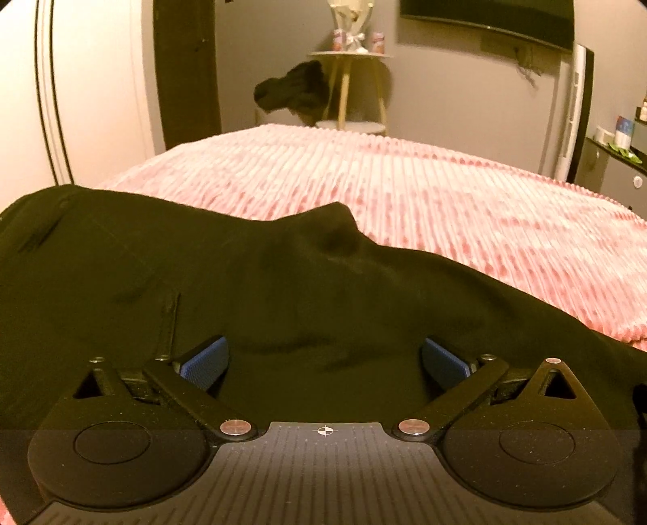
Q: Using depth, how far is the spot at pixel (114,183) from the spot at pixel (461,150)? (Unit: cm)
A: 169.7 centimetres
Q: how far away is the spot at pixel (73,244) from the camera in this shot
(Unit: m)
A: 0.150 metres
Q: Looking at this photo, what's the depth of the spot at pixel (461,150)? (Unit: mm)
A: 1526 millimetres
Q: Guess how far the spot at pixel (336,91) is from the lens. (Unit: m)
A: 1.510 metres
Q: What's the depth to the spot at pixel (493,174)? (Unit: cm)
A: 34.0 centimetres
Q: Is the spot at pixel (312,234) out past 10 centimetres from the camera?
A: Yes
